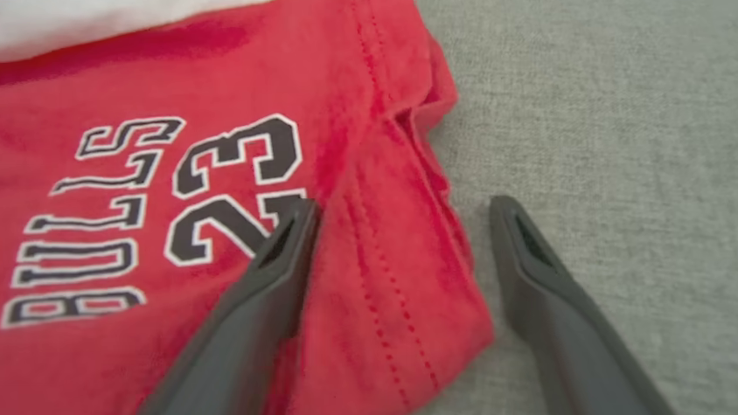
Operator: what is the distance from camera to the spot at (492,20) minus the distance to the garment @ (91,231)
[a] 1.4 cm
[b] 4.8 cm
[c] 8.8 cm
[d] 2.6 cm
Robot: b
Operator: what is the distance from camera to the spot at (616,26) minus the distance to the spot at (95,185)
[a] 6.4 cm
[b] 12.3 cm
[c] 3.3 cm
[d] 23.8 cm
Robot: c
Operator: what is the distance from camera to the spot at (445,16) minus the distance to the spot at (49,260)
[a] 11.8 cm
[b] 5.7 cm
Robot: b
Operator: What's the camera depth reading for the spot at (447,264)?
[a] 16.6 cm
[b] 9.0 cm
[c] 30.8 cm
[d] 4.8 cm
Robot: b
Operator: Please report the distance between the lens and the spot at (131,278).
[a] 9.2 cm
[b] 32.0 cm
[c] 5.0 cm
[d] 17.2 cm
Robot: a
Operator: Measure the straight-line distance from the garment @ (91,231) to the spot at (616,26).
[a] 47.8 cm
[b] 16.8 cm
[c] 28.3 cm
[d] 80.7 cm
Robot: b
